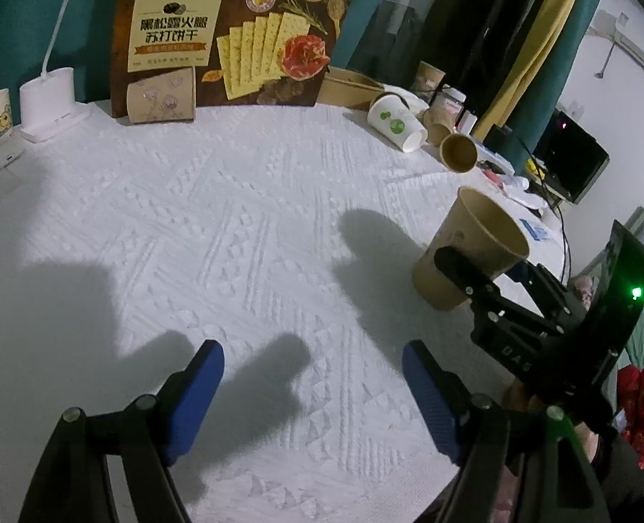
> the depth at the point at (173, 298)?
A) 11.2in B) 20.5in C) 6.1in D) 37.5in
C) 6.1in
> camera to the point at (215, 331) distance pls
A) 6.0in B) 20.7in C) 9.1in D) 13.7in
A) 6.0in
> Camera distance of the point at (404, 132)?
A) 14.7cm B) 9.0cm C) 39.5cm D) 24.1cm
C) 39.5cm
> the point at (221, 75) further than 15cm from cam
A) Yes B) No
A) Yes
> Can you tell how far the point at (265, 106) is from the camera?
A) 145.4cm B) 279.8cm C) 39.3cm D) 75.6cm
C) 39.3cm
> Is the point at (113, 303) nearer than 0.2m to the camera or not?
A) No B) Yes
B) Yes
